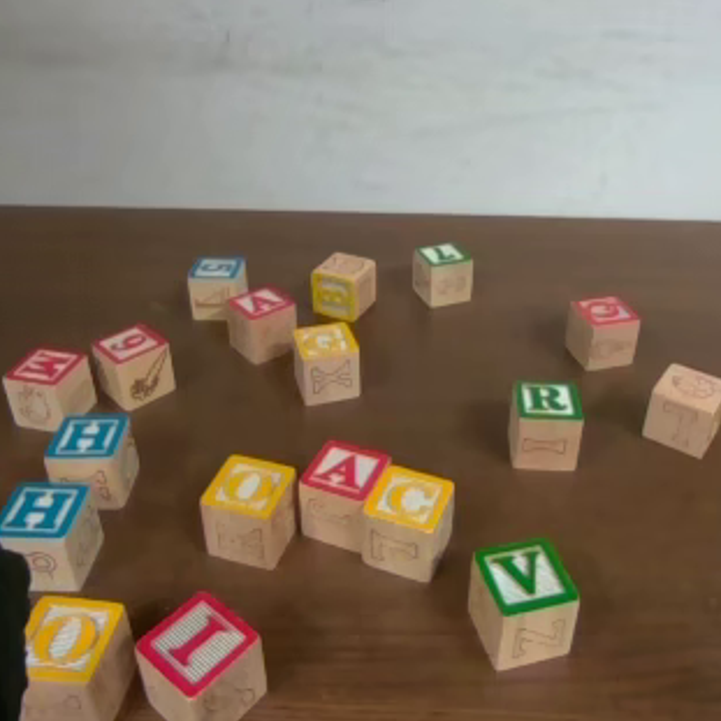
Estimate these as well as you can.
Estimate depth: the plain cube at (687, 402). 36 cm, roughly.
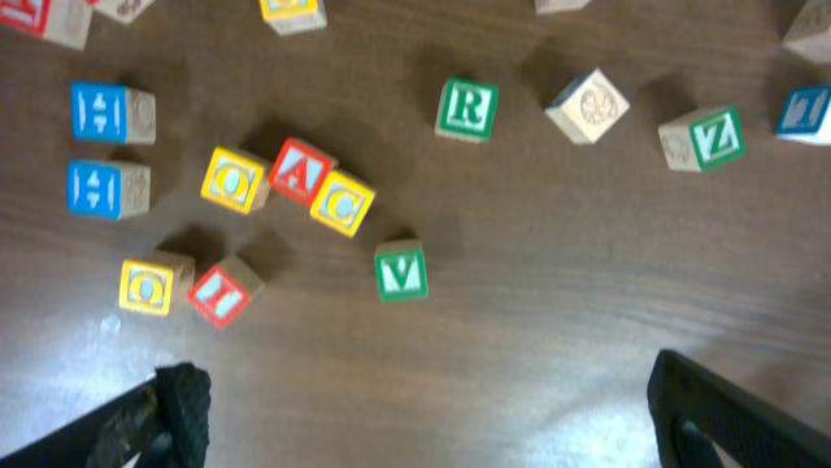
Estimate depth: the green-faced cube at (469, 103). 24 cm, roughly.
